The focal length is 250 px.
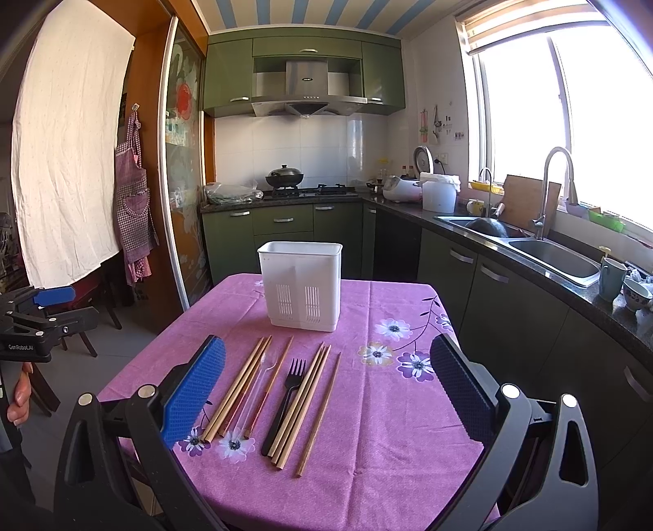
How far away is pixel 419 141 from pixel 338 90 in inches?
37.22

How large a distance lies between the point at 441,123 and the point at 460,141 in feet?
0.879

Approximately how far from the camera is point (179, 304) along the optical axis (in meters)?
1.372

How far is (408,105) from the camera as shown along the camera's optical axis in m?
1.805

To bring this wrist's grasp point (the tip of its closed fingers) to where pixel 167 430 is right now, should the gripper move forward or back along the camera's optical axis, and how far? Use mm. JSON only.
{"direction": "back", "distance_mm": 71}

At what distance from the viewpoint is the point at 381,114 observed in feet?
7.127

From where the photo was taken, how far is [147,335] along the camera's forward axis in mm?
1477

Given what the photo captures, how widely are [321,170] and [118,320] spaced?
2297 millimetres

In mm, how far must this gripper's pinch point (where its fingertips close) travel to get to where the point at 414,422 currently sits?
242

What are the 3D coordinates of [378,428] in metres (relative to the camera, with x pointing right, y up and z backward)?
(0.069, -0.199, -0.265)

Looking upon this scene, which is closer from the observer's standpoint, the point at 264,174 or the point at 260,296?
the point at 260,296

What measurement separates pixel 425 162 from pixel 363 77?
3.212ft

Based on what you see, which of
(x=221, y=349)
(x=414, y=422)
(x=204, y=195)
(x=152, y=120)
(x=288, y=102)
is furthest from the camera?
(x=204, y=195)

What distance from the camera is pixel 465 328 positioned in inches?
33.20

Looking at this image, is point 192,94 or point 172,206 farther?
point 192,94

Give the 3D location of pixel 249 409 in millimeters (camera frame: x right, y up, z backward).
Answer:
(-103, -191, -295)

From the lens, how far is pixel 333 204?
1895 millimetres

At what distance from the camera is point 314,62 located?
1634 mm

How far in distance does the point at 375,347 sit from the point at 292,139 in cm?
223.6

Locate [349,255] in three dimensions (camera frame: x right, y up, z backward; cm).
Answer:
(20.6, 12.0, -209.0)

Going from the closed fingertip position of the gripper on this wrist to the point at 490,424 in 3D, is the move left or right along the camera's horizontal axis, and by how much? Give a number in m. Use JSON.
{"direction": "right", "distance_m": 0.052}

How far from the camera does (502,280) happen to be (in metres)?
0.632

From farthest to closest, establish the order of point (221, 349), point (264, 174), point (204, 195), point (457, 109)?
1. point (264, 174)
2. point (204, 195)
3. point (457, 109)
4. point (221, 349)

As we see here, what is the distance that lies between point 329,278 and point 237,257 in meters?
1.669

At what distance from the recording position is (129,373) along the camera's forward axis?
1.041 feet

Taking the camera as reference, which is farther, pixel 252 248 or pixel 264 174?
pixel 264 174

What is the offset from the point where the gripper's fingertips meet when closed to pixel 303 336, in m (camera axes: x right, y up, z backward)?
(-0.040, -0.087, -0.324)
